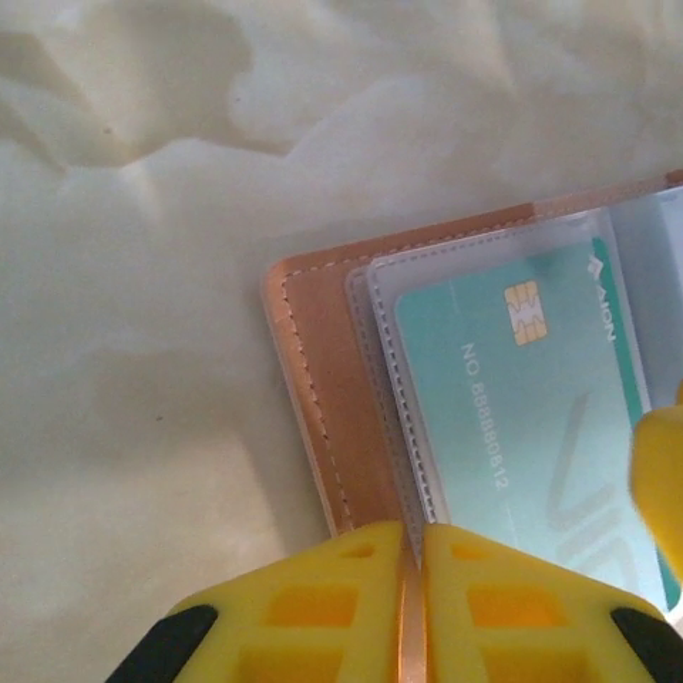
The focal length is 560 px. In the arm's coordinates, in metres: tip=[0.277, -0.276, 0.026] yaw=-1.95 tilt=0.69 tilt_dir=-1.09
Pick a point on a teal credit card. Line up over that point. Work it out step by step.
Teal credit card: pixel (532, 414)
Going straight down, the gripper lands at: (381, 531)
Error right in the picture ≈ 0.027 m
Error up in the picture ≈ 0.022 m
Picture right, in the arm's axes = (cos(yaw), sin(yaw)) = (cos(-1.95), sin(-1.95)) = (-0.370, -0.929)
Picture up, in the arm's axes = (-sin(yaw), cos(yaw)) = (0.929, -0.370)
Move = error right × picture right + error up × picture up = 0.027 × (-0.370, -0.929) + 0.022 × (0.929, -0.370) = (0.010, -0.033) m
New position = tip + move = (0.277, -0.276) + (0.010, -0.033) = (0.287, -0.309) m
Length of the move = √(0.010² + (-0.033)²) = 0.034 m
Lined up before moving (within 0.02 m)? 0.034 ≥ 0.02, so no
